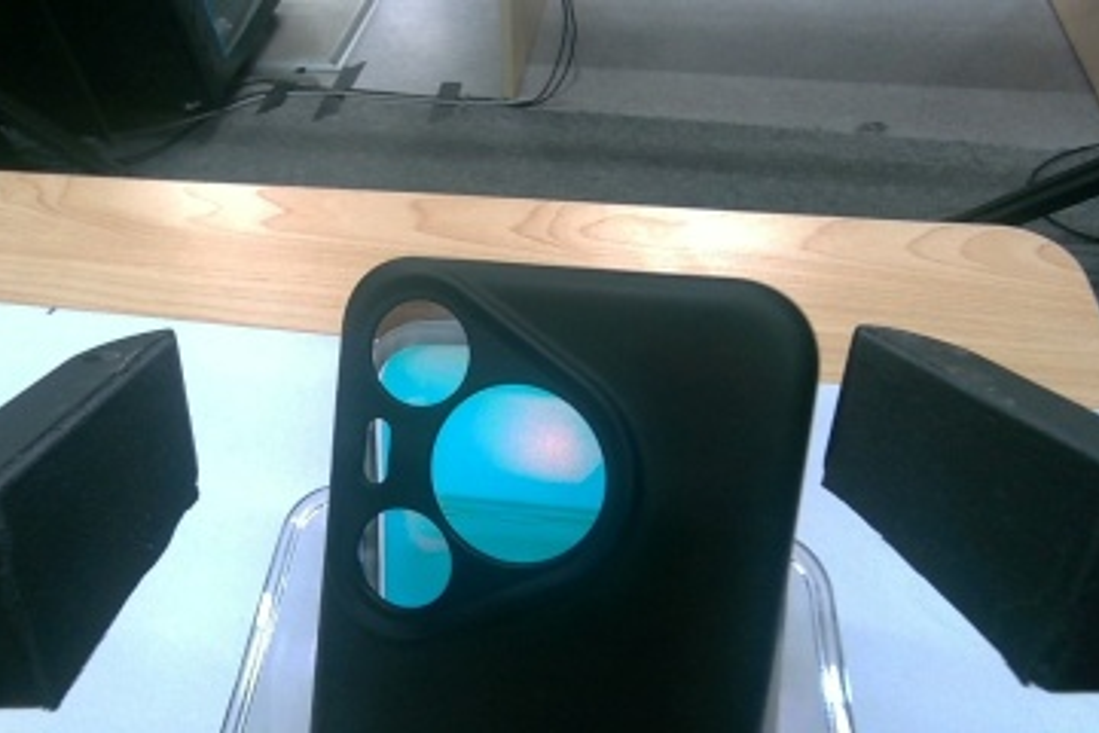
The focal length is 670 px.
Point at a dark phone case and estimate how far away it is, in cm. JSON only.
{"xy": [615, 636], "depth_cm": 11.3}
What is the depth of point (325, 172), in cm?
138.5
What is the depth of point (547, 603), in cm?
11.4
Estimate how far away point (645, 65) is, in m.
1.52
